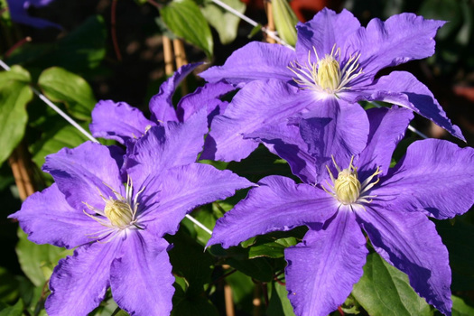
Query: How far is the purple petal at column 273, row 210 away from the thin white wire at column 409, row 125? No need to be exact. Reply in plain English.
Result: roughly 4 inches
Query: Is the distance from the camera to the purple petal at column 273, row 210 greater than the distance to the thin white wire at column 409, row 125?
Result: Nope.
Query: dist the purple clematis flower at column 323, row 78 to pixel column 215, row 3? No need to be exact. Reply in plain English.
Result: 10 inches or so.
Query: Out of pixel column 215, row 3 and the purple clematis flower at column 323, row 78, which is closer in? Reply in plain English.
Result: I'd say the purple clematis flower at column 323, row 78.
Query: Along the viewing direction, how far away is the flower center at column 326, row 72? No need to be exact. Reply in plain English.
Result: Roughly 18 inches.
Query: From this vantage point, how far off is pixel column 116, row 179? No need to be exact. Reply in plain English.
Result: Estimated at 18 inches.
